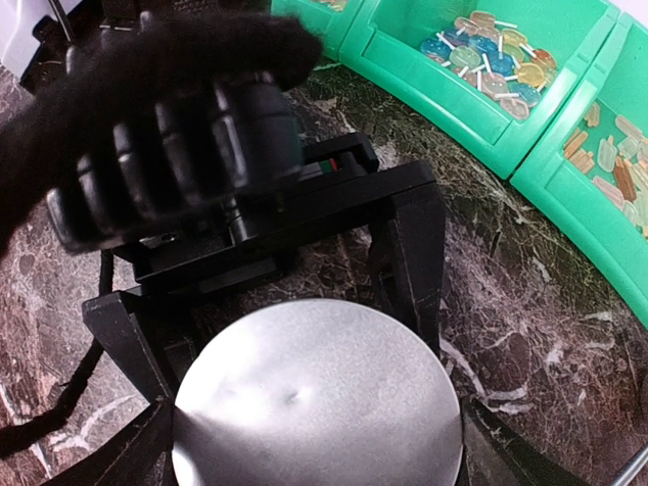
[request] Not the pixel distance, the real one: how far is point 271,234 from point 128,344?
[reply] 62mm
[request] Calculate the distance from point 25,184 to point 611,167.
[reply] 288mm
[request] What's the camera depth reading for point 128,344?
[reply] 103mm
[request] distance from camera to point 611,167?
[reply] 185mm
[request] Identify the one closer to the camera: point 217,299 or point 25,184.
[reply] point 25,184
